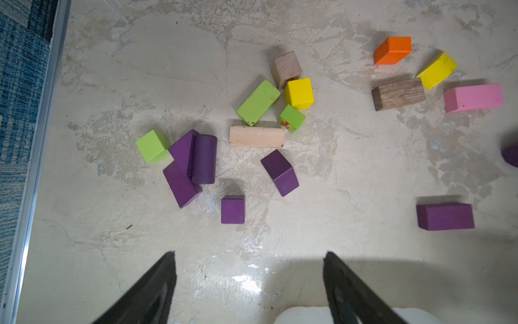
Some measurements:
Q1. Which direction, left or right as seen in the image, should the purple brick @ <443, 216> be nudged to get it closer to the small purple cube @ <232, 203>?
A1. Left

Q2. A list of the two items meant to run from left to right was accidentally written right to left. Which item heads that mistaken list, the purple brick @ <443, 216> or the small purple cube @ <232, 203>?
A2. The purple brick

